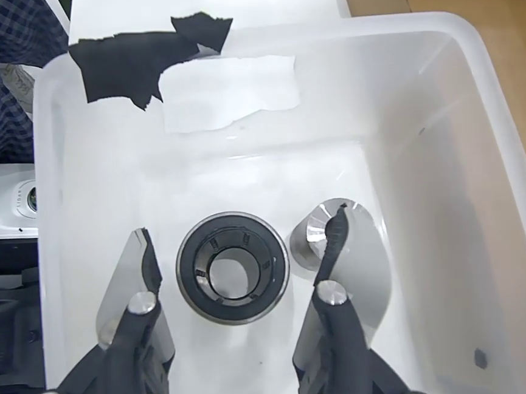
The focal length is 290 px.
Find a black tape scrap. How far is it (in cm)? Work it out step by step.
Location: (124, 65)
Opposite edges: (83, 82), (222, 48)
Apparent size = √((222 − 83)² + (82 − 48)²) = 143 px
Actual size ≈ 6.3 cm
Depth = focal length × actual size / apparent size = 290 × 6.3 / 143 = 12.8 cm
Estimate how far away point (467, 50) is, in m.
0.124
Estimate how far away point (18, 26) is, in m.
0.425
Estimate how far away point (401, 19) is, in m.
0.126
